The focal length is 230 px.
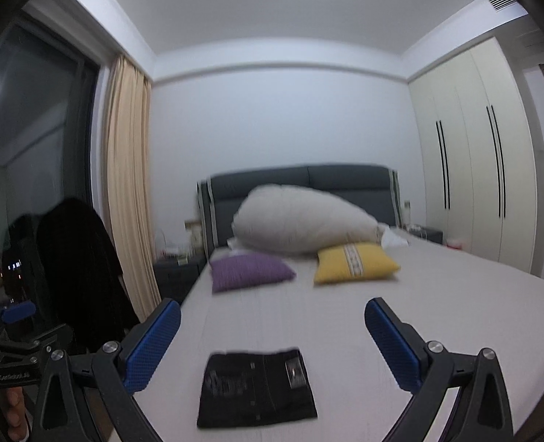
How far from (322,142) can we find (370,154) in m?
0.578

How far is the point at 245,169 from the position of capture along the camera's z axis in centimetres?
230.1

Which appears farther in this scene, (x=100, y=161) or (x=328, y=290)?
(x=100, y=161)

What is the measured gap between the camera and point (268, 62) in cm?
212.1

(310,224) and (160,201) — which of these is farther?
(160,201)

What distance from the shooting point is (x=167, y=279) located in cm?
200.8

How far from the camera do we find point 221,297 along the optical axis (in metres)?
0.998

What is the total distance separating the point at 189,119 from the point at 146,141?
551 millimetres

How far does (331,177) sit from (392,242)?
0.912 m

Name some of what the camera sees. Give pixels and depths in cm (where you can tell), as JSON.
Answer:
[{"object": "dark garment", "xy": [78, 273]}, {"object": "beige curtain", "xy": [125, 199], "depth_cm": 180.8}, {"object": "purple cushion", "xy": [250, 273], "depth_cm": 112.5}, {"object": "yellow cushion", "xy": [355, 263], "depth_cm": 99.9}, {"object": "big white pillow", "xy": [304, 225], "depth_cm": 144.8}]

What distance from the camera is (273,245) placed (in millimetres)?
1560

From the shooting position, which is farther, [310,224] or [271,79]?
[271,79]

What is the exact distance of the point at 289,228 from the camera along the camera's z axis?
1.486m

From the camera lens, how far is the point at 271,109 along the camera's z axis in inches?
88.24

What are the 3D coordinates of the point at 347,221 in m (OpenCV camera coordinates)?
(0.464, 0.001, 1.344)

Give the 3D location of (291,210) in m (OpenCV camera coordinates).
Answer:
(0.130, -0.073, 1.518)

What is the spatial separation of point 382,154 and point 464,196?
1078 mm

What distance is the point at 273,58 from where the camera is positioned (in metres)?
2.115
